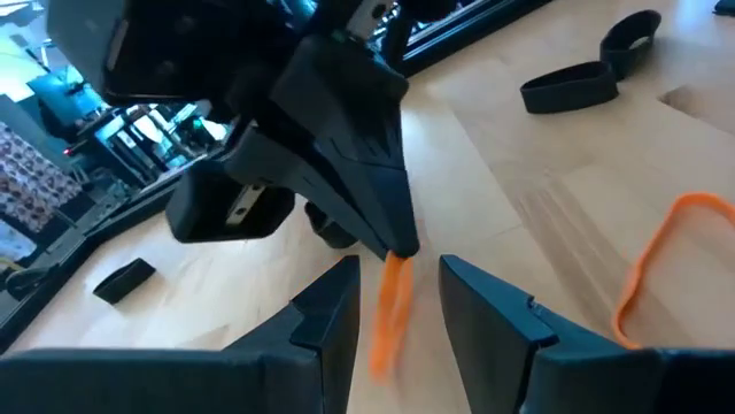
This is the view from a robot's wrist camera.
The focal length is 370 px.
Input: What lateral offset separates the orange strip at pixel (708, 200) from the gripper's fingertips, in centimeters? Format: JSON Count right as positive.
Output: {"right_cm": 11.9}
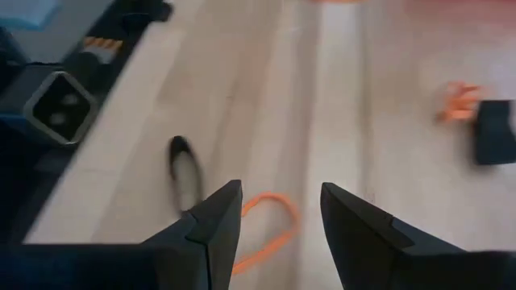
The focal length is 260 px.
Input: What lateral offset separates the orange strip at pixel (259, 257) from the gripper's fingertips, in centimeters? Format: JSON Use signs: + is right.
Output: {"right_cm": -1.1}
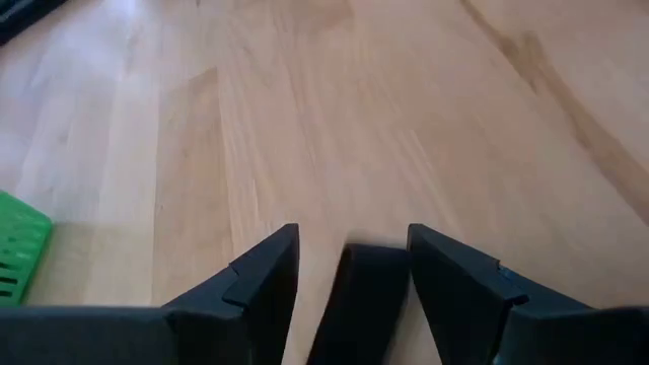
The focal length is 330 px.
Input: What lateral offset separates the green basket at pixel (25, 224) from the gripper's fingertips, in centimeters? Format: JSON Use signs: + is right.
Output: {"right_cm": -19.4}
